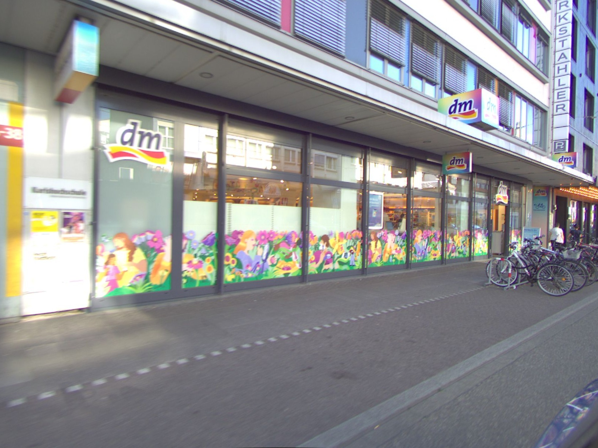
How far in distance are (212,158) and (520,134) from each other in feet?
45.0

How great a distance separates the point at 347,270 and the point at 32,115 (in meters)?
6.81

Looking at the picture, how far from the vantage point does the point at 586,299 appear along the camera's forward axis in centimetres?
775

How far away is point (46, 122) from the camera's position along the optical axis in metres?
4.74

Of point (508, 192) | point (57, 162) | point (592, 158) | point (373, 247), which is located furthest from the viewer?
point (592, 158)

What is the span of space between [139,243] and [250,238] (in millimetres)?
2113

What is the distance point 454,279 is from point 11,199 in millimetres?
9151

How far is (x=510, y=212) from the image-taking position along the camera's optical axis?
16.4m

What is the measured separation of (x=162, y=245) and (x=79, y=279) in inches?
50.6

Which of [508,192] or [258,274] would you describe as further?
[508,192]

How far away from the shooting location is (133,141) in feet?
18.2

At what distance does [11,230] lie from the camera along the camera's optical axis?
4538 mm

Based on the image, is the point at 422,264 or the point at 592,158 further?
the point at 592,158

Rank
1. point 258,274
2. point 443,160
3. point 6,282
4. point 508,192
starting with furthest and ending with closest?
point 508,192 > point 443,160 > point 258,274 > point 6,282

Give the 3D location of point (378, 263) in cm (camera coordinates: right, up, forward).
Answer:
(207, -101, 991)

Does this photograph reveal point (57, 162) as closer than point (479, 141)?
Yes

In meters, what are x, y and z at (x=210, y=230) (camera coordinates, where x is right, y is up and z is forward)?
(-1.60, -0.11, 6.58)

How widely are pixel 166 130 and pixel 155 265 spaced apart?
6.92 feet

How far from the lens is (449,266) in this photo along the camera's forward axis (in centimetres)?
1174

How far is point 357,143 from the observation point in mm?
9195

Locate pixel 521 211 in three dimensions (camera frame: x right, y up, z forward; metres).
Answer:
(10.24, 0.56, 17.66)

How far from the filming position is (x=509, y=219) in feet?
53.9

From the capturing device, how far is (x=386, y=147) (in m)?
9.76
